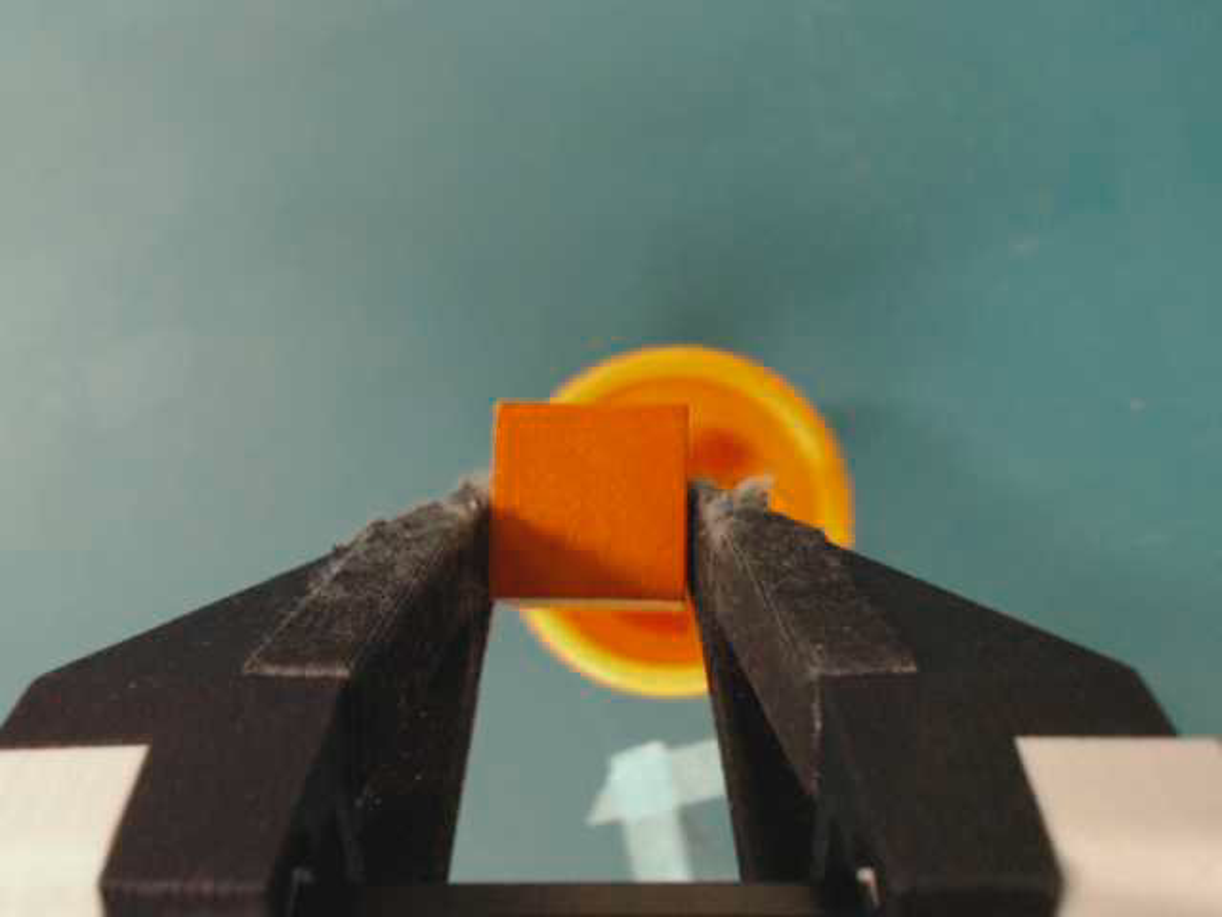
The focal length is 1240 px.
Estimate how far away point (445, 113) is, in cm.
27.7
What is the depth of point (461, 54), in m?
0.277
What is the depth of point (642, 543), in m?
0.156
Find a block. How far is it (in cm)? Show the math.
Position in the image: (587, 476)
Edges: (587, 603), (590, 406)
Span in pixels = √((590 − 587)² + (603 − 406)²) = 197 px
Real span ≈ 2.5 cm
Distance = focal length × real span / span in pixels = 1240 × 2.5 / 197 = 15.7 cm
